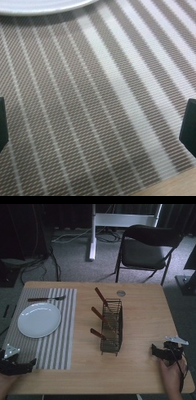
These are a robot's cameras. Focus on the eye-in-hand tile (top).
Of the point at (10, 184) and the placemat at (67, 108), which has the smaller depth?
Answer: point at (10, 184)
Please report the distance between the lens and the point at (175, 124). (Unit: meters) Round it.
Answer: 0.13
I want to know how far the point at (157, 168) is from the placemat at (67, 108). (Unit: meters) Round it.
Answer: 0.07
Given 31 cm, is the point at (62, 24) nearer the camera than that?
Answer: Yes
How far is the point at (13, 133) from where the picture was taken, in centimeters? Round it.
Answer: 11
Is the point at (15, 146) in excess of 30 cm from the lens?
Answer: No
